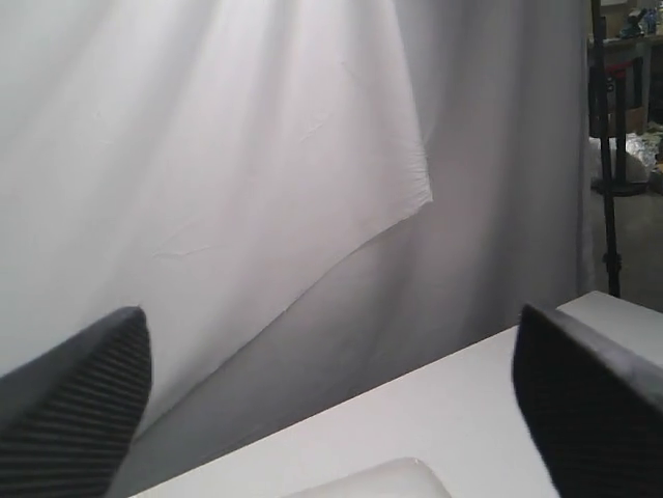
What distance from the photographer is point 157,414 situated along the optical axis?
814 mm

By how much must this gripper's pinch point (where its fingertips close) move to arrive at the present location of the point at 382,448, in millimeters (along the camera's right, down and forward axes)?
(62, 236, 497)

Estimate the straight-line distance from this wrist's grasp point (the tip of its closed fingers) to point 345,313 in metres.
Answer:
0.798

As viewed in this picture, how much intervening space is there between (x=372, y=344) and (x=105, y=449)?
88.1 cm

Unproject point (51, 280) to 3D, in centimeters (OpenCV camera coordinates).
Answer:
(-38.5, 7.6, 71.3)

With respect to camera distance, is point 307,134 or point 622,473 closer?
point 622,473

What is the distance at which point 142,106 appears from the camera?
0.711 meters

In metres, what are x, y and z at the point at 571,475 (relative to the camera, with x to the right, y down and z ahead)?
(0.046, 0.048, 0.099)

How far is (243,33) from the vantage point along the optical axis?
2.411 ft

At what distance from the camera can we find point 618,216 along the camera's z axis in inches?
111.98

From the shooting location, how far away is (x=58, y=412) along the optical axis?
8.3 cm

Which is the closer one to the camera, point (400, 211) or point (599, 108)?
point (400, 211)

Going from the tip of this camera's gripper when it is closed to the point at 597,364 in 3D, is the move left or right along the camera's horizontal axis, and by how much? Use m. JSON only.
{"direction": "right", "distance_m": 0.045}

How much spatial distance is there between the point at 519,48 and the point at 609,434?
923mm

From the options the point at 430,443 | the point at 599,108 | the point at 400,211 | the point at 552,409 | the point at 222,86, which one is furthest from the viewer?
the point at 599,108

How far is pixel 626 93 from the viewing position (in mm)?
3282

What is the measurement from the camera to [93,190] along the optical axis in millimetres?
710

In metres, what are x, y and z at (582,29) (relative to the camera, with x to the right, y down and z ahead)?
(0.457, -0.354, 0.931)

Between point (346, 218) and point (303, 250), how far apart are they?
0.295 ft

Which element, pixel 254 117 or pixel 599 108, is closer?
pixel 254 117

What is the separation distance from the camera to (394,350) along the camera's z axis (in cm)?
97.7

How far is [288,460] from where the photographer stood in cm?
62.5

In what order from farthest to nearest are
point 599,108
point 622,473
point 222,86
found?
1. point 599,108
2. point 222,86
3. point 622,473

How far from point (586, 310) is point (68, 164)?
80.3 cm

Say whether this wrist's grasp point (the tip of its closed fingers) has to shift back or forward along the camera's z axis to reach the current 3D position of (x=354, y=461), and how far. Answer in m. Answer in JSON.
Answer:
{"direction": "forward", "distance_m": 0.485}

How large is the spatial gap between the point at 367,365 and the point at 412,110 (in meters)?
0.475

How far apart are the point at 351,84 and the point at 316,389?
21.04 inches
